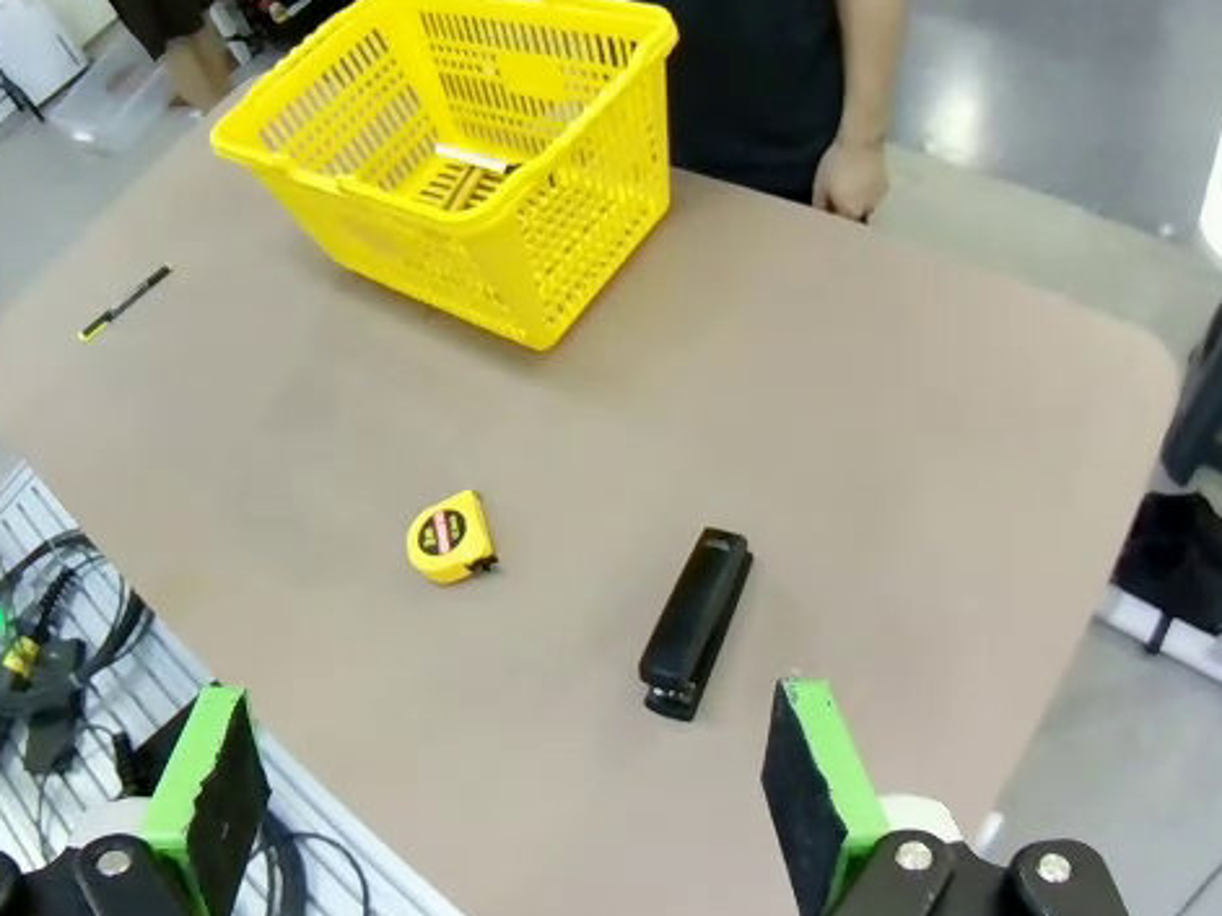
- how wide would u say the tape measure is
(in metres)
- 0.060 m
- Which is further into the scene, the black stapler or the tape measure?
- The tape measure
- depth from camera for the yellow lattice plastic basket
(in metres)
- 0.947 m
